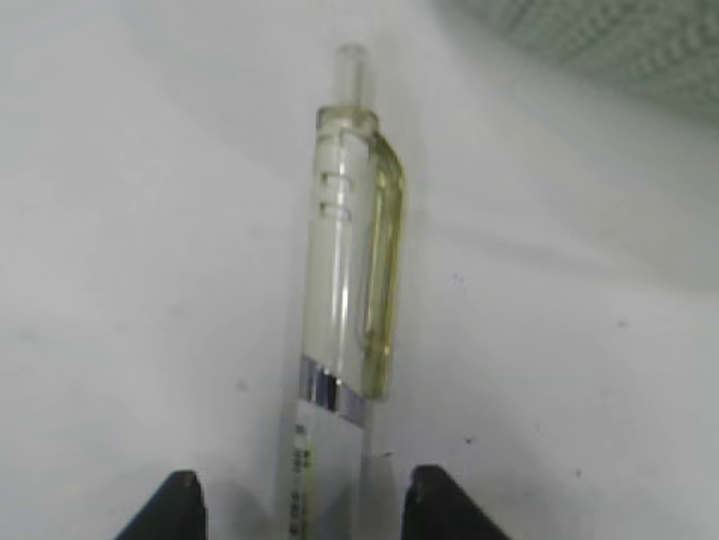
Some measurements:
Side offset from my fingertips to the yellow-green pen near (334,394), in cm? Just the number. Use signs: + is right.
0.6
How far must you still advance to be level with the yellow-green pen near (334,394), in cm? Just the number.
0.7
